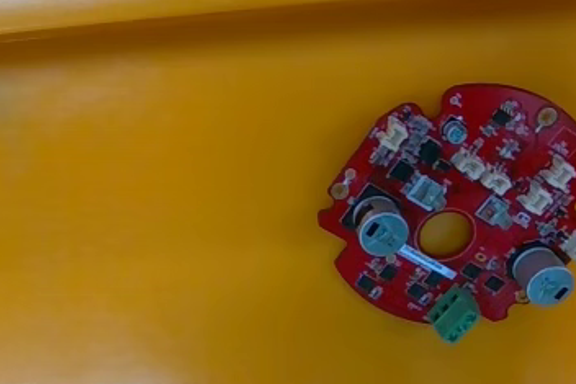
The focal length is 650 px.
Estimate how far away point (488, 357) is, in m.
0.257
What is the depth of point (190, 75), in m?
0.209
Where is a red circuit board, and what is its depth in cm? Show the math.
Pixel: (517, 144)
Edge pixels: (352, 286), (572, 119)
Size in the image = √((572 − 352)² + (286 − 119)²) = 276 px
True size ≈ 9.1 cm
Depth = focal length × true size / size in the image = 650 × 9.1 / 276 = 21.4 cm
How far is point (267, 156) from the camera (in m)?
0.220
